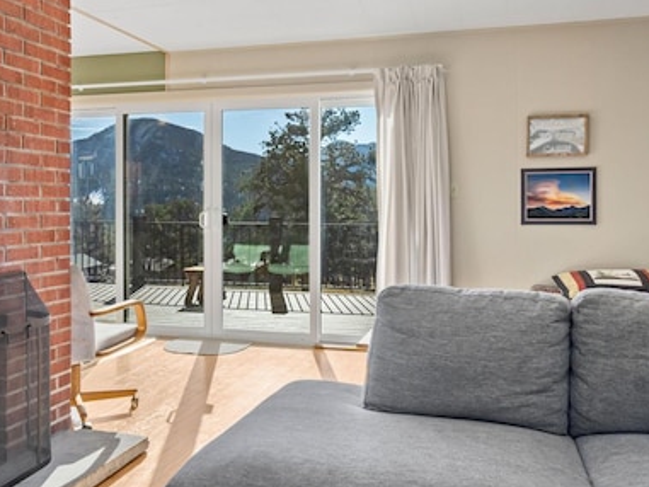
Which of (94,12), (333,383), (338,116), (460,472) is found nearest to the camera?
(460,472)

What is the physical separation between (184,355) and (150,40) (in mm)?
2512

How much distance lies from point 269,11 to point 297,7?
0.67ft

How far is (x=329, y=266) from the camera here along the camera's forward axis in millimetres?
4967

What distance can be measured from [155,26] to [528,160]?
9.66 ft

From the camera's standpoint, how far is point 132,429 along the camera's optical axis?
3.04 metres

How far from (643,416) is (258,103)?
3.99 m

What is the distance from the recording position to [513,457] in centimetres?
154

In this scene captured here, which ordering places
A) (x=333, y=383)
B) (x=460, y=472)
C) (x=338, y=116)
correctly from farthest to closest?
(x=338, y=116) > (x=333, y=383) > (x=460, y=472)

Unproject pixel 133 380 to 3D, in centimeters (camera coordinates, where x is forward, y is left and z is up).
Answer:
(394, 124, -89)

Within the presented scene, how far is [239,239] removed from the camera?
202 inches

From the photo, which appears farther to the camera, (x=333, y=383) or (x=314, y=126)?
(x=314, y=126)

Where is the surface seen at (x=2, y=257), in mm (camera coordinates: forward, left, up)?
(2477, 1309, -57)

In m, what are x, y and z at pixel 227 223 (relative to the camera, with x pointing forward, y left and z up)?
(5.13, 0.83, 0.17)

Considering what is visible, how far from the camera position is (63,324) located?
112 inches

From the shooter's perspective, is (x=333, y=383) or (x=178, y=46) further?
(x=178, y=46)

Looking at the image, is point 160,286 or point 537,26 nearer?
point 537,26

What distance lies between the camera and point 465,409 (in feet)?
5.98

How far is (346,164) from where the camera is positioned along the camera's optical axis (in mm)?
4883

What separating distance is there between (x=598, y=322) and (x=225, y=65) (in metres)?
4.03

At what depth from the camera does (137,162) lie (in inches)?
209

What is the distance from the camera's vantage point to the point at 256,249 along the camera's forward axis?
508 centimetres

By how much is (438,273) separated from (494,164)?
0.93 meters
